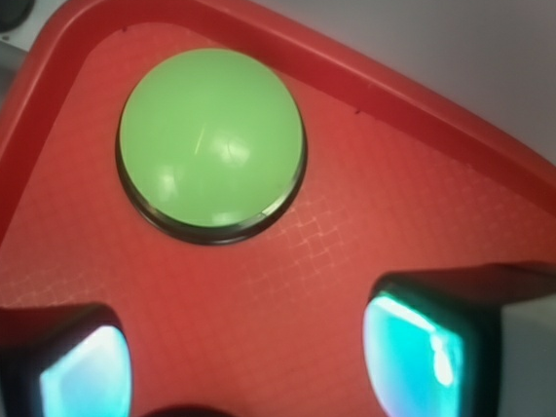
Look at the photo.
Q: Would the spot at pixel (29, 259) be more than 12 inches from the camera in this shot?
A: No.
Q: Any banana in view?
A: No.
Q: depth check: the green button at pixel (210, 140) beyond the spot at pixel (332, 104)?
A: No.
